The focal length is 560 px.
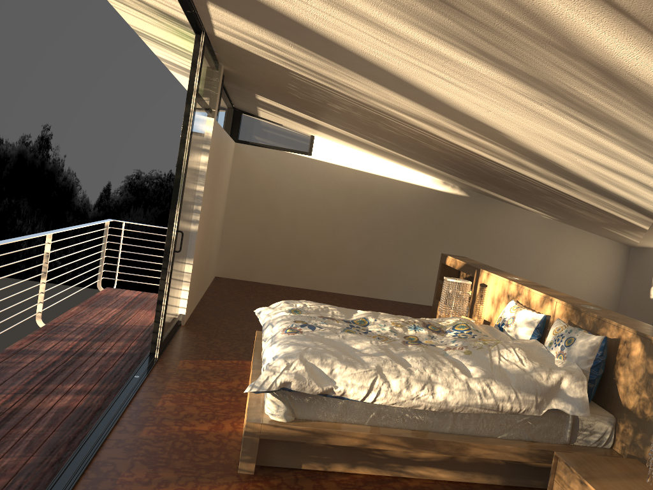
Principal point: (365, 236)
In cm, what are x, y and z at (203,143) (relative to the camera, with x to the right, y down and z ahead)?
(-144, -83, 499)

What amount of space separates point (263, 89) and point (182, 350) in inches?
109

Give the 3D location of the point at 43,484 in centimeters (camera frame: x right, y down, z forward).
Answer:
(-140, 107, 244)

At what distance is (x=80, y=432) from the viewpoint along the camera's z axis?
296 centimetres

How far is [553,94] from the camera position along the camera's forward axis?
298 cm

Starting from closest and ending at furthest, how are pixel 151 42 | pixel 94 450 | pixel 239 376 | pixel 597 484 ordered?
pixel 597 484
pixel 94 450
pixel 239 376
pixel 151 42

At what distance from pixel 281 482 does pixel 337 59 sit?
256 cm

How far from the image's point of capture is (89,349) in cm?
423

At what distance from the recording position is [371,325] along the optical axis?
4016mm

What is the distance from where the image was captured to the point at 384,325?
4.02 m

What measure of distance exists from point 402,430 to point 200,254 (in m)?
3.53

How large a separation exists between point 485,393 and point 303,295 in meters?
5.07

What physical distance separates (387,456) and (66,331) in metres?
3.01

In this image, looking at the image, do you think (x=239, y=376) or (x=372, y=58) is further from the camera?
(x=239, y=376)

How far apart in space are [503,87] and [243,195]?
5.72m

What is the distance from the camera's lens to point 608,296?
9.35 meters

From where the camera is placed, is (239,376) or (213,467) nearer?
(213,467)

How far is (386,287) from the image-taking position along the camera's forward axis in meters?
8.72

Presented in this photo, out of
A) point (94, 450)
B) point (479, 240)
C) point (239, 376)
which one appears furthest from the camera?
point (479, 240)

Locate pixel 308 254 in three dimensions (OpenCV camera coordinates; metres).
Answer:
(-0.86, 0.28, 8.48)

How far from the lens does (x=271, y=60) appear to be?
14.3 ft

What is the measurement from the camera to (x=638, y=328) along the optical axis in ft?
10.8

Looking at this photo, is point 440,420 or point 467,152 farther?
point 467,152
